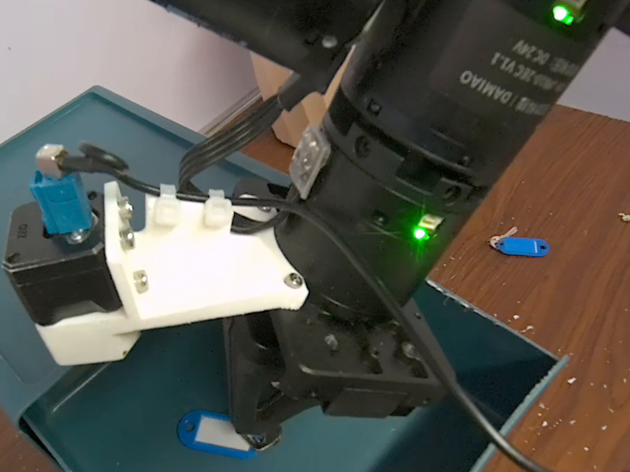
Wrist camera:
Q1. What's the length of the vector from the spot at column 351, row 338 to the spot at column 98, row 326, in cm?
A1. 8.4 cm

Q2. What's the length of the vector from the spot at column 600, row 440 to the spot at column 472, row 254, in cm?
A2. 20.7 cm

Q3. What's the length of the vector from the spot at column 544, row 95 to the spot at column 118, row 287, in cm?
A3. 12.4 cm

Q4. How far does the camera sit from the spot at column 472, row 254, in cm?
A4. 56.3 cm

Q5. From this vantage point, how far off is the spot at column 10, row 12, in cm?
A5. 48.6 cm

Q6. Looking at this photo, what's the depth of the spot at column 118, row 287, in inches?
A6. 5.7 in

